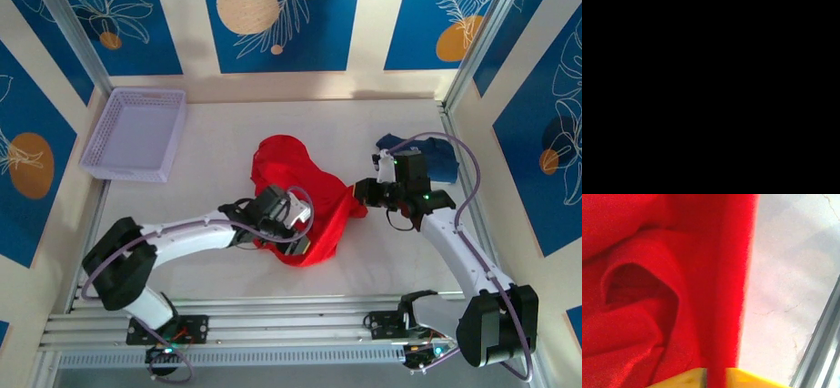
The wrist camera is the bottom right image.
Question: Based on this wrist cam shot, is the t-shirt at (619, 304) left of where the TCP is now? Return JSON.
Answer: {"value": true}

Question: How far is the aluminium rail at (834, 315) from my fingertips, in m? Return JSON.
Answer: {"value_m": 0.239}

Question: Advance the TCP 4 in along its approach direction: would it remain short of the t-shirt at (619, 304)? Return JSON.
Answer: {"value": false}

